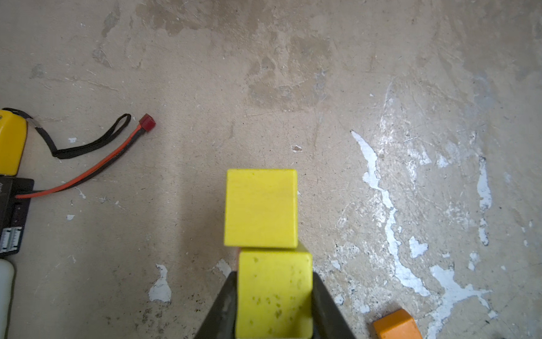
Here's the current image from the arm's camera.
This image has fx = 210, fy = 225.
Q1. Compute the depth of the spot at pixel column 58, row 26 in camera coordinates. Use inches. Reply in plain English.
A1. Roughly 9.0 inches.

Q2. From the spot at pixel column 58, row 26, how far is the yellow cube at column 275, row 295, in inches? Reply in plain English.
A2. I get 13.3 inches.

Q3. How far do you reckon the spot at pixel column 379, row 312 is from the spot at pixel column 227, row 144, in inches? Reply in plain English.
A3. It comes to 7.5 inches.

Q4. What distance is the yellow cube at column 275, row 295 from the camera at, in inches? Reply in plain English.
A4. Around 3.1 inches.

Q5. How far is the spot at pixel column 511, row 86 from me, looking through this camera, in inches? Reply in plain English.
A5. The spot at pixel column 511, row 86 sits about 7.2 inches away.

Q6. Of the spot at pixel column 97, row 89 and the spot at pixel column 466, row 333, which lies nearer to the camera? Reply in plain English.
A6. That's the spot at pixel column 466, row 333.

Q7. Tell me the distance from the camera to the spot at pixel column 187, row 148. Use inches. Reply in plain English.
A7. I'd estimate 7.9 inches.

